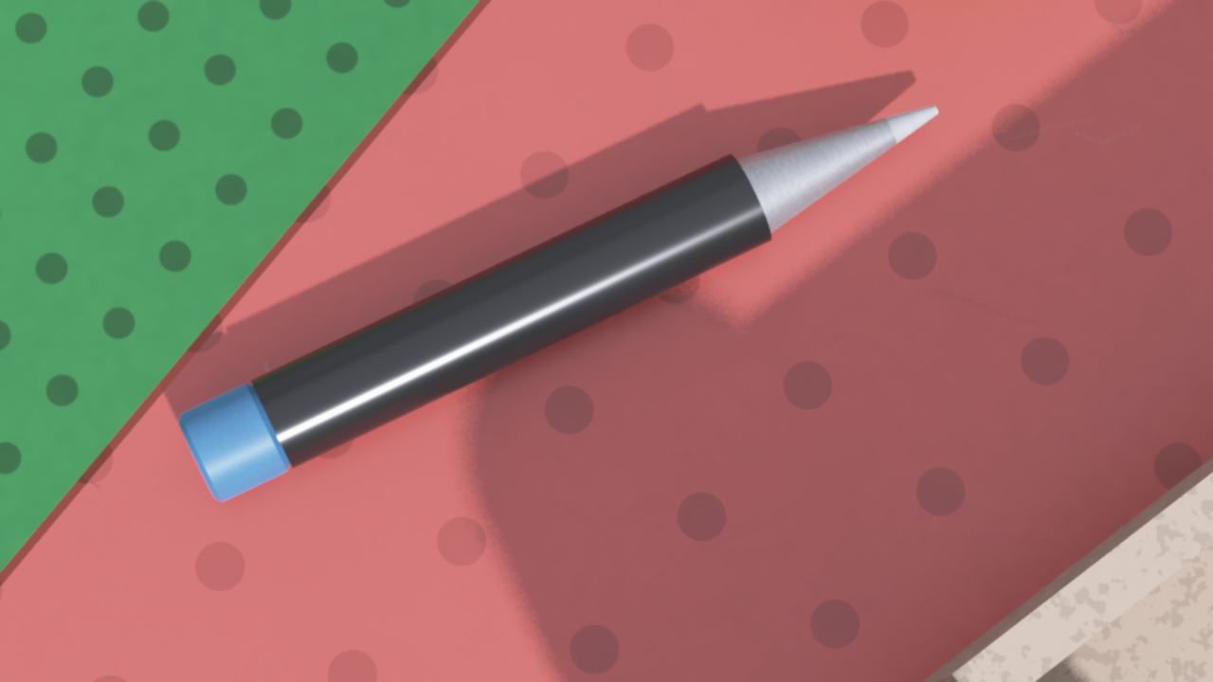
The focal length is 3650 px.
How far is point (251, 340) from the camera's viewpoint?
2.107 ft

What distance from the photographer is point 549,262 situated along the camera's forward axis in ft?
2.06

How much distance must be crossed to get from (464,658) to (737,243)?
0.09 metres

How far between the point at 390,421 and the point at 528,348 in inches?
1.07

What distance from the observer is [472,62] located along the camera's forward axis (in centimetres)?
65.0

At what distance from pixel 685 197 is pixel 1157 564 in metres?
0.11

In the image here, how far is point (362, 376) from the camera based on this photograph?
62.5cm

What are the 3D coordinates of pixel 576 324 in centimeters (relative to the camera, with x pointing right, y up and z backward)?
(-0.5, 0.3, -63.2)

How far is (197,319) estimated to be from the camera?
1343 mm

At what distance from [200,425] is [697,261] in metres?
0.09

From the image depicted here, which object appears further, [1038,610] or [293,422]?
[293,422]

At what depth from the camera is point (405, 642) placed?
2.084 ft

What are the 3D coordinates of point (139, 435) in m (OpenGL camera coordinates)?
(-0.082, -0.017, -0.639)

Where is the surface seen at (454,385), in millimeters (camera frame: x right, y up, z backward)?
(-26, -8, -630)

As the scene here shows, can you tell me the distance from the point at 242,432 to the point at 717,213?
3.55 inches

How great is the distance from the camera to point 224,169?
4.432ft

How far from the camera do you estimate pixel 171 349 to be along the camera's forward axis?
1341mm

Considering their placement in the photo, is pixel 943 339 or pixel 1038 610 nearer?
pixel 1038 610

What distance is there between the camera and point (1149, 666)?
24.98 inches
